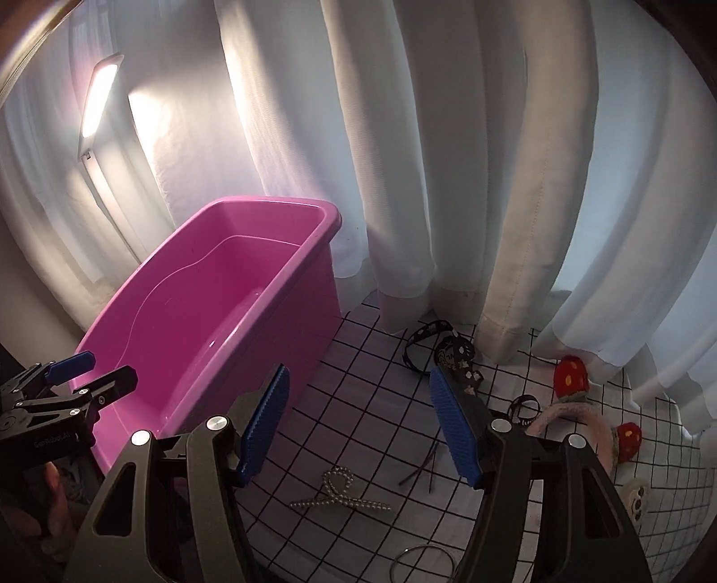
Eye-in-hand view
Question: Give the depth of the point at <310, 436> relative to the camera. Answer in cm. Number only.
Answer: 31.6

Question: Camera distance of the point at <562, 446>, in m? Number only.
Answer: 0.060

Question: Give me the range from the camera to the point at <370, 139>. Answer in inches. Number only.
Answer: 8.1

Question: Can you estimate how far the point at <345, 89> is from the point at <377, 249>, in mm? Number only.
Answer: 184

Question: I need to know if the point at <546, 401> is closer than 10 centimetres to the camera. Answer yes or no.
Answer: No

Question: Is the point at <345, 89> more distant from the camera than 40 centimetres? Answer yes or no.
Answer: No

